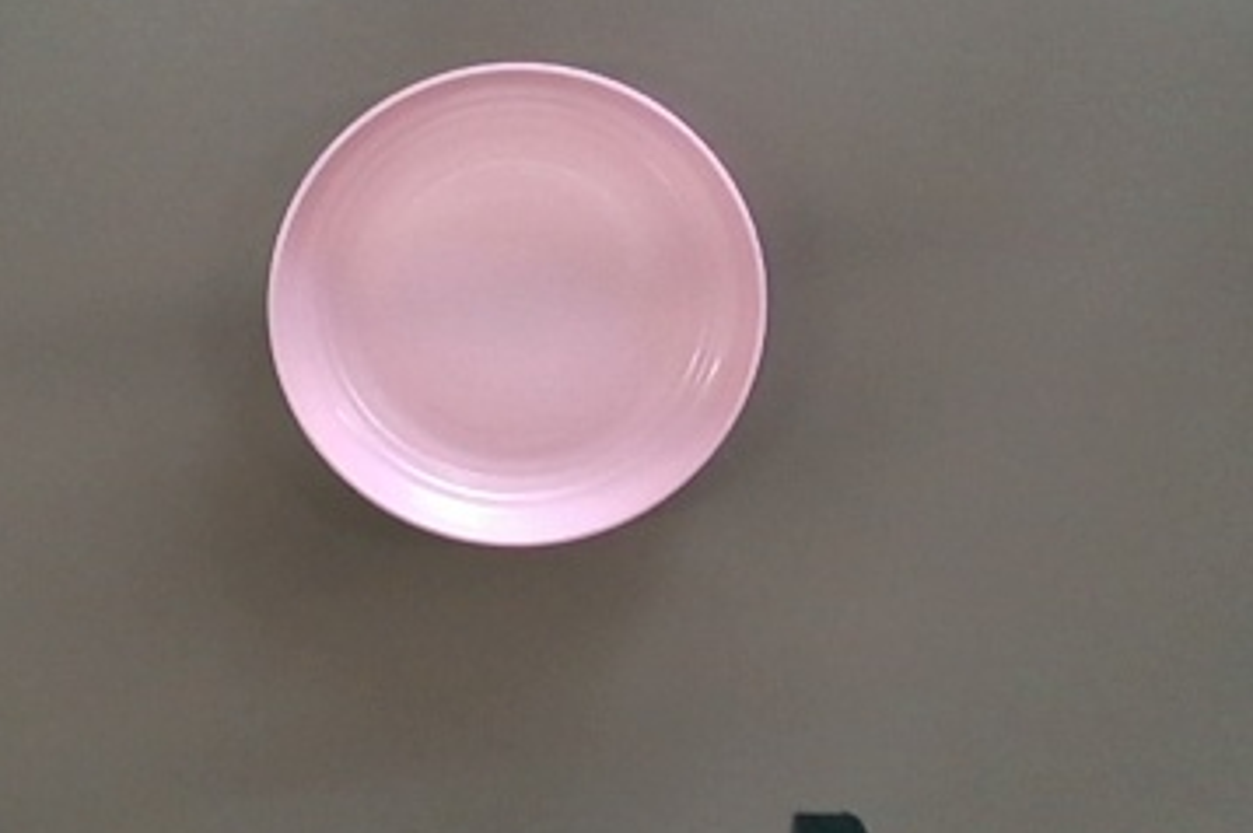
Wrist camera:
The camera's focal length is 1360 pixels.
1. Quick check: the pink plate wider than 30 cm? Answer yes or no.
no
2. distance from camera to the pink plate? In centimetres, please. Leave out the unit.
56.0
